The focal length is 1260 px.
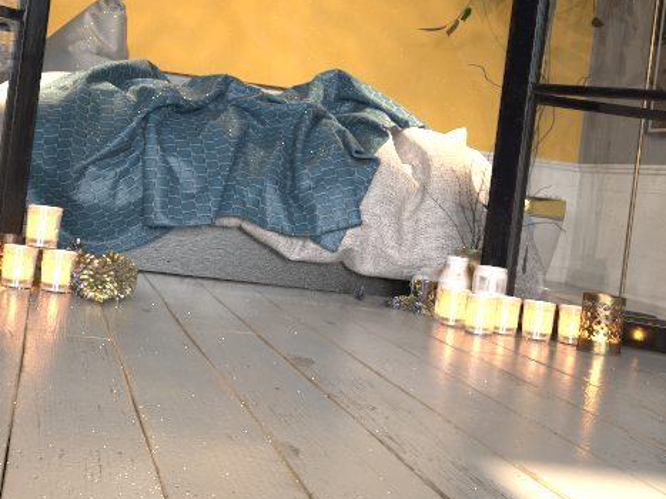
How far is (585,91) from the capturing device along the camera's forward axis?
11.1ft

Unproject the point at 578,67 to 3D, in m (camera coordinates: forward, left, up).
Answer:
(3.40, -0.65, 0.49)

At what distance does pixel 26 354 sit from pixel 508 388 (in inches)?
34.4

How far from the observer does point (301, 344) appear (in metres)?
2.56

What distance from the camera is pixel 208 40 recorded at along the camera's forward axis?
19.5 feet

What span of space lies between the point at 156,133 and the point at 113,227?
0.31m

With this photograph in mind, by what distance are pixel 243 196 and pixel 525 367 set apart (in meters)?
1.29

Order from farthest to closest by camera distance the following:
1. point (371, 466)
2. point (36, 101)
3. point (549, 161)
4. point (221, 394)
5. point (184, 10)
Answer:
point (184, 10) > point (549, 161) > point (36, 101) > point (221, 394) > point (371, 466)

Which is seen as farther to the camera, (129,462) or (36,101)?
(36,101)

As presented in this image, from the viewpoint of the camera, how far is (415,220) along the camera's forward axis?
3.85 metres

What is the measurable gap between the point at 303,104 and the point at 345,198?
15.0 inches

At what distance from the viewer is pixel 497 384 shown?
7.75ft

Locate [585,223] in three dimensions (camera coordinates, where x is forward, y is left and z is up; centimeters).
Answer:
(338, -66, 7)

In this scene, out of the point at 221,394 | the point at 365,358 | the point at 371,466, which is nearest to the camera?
the point at 371,466

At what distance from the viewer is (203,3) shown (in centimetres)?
592

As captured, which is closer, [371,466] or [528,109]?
[371,466]

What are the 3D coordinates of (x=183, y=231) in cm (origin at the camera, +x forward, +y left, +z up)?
(382, 46, 5)

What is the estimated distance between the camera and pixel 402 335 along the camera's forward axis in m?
2.97

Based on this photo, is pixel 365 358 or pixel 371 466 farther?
pixel 365 358

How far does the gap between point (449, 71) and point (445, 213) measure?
2.48 metres

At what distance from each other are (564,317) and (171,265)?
123 cm

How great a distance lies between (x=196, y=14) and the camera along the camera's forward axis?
233 inches

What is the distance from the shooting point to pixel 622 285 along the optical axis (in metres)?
3.32
